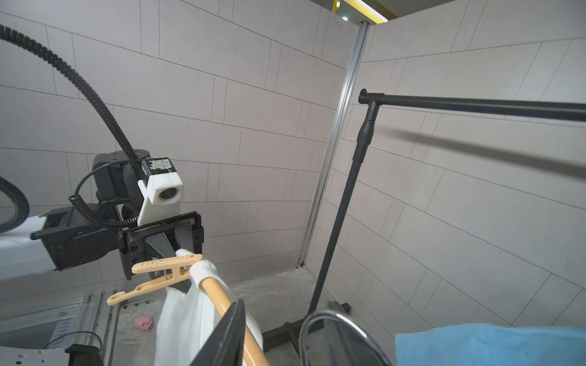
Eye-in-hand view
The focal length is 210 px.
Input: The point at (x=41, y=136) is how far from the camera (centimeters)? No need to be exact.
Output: 48 cm.
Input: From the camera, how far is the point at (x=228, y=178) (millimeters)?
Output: The depth is 729 mm.
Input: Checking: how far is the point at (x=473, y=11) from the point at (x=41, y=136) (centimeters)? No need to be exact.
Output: Close to 103 cm.
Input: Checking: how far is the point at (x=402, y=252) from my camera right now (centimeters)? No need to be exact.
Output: 61 cm, roughly.
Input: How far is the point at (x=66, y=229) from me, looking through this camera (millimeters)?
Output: About 270 mm.
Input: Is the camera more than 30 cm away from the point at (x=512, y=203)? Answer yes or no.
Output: yes
